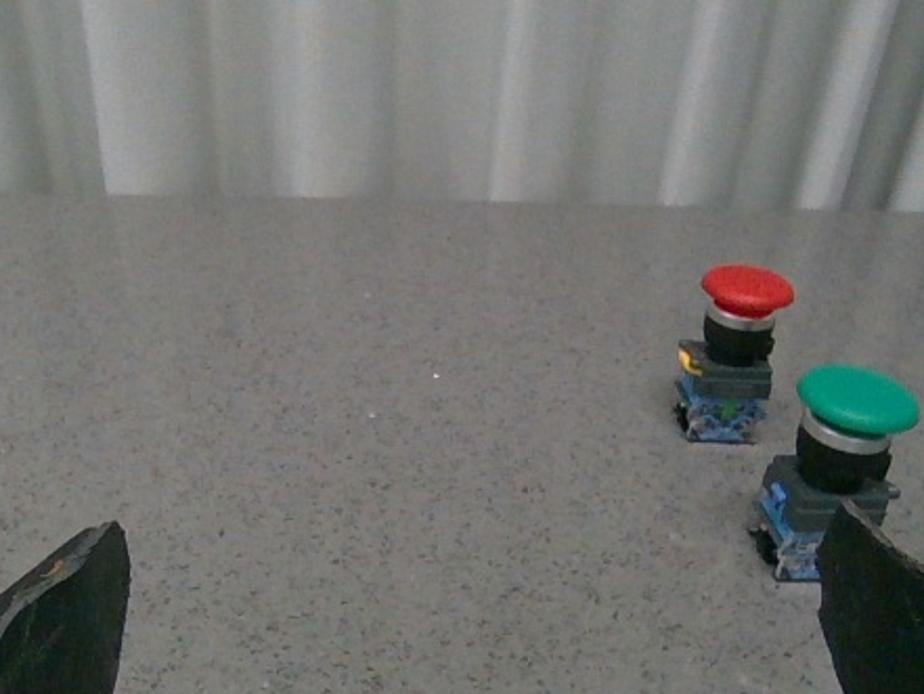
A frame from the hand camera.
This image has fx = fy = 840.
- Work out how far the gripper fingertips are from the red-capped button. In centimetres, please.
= 29.7
